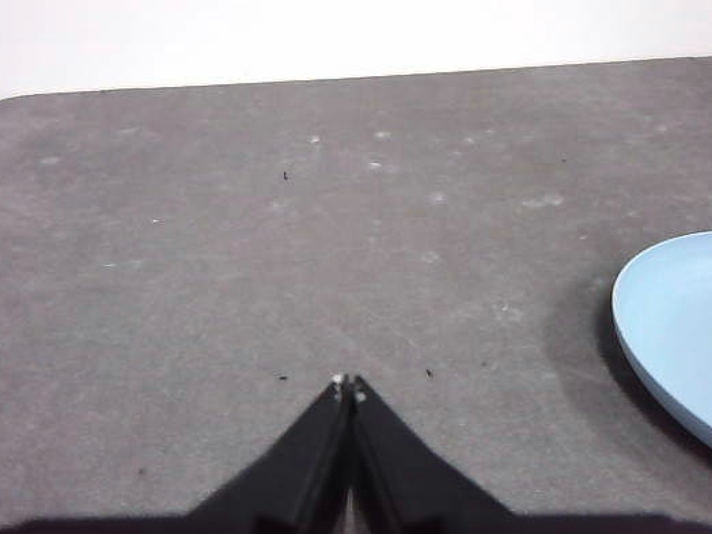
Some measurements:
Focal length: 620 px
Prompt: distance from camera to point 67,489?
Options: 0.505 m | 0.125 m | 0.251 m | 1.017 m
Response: 0.251 m

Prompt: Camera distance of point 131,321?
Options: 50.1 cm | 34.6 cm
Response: 34.6 cm

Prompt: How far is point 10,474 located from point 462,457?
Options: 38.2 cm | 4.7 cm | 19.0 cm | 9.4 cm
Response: 19.0 cm

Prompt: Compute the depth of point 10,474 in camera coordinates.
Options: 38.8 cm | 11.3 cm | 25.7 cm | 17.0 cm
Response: 25.7 cm

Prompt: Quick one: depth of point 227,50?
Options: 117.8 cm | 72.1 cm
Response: 72.1 cm

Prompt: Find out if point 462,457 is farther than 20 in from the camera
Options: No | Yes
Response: No

